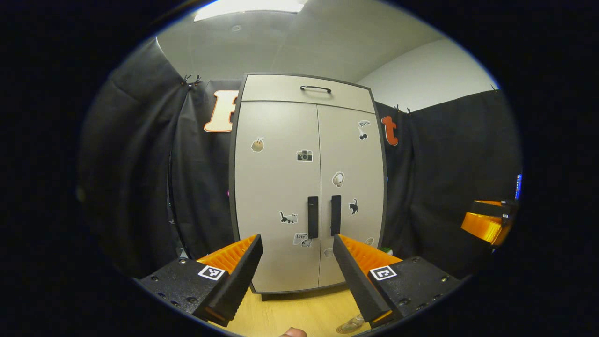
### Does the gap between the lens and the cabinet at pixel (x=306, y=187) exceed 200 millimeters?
yes

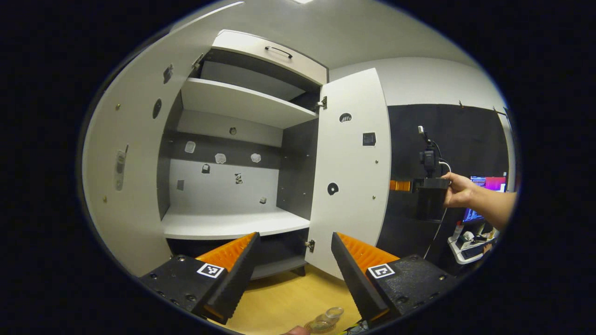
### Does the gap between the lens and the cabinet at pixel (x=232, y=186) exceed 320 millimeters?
yes

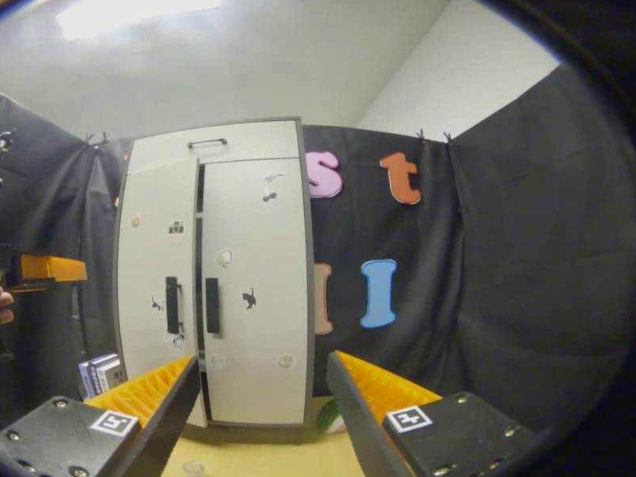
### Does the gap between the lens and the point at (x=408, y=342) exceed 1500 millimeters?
no

